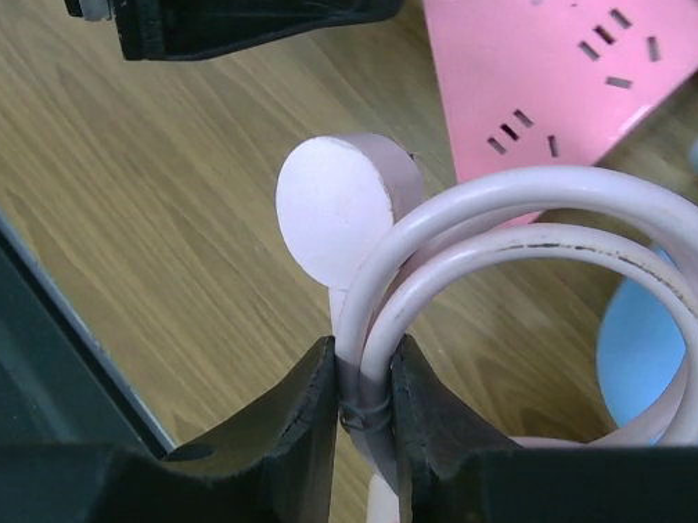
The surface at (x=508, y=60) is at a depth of 18.0 centimeters.
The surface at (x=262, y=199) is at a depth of 28.1 centimeters.
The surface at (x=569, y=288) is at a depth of 21.8 centimeters.
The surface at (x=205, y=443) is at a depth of 8.0 centimeters.
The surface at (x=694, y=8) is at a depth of 15.7 centimeters.
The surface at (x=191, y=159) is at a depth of 29.9 centimeters.
